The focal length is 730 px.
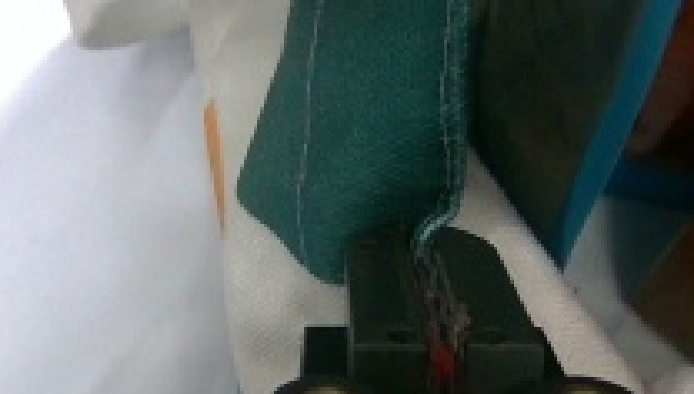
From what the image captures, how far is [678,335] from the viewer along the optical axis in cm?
13.2

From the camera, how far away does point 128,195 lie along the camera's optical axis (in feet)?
0.580

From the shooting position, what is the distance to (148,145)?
0.597 ft

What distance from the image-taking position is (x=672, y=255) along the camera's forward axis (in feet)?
0.422

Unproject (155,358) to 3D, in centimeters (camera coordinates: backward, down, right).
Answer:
(-15.9, 3.6, -4.3)

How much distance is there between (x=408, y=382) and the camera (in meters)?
0.075

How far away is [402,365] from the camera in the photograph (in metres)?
0.075

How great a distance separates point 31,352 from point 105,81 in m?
0.072

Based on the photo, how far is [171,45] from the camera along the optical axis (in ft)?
0.635

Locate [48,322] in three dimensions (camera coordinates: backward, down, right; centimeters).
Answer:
(-16.5, 2.9, -6.9)

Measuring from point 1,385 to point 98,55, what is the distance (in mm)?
88

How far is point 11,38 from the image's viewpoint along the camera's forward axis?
0.201m

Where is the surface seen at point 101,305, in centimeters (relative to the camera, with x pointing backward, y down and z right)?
(-16.6, 2.5, -5.7)

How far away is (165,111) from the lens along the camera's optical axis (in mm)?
186
